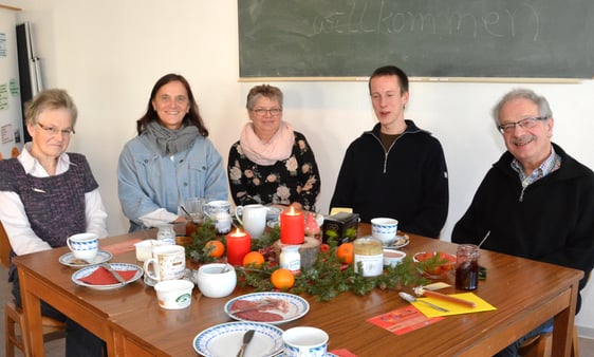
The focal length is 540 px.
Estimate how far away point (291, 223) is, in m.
1.667
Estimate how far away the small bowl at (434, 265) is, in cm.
165.4
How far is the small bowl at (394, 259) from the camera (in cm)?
171.1
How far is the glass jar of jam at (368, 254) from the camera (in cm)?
156.0
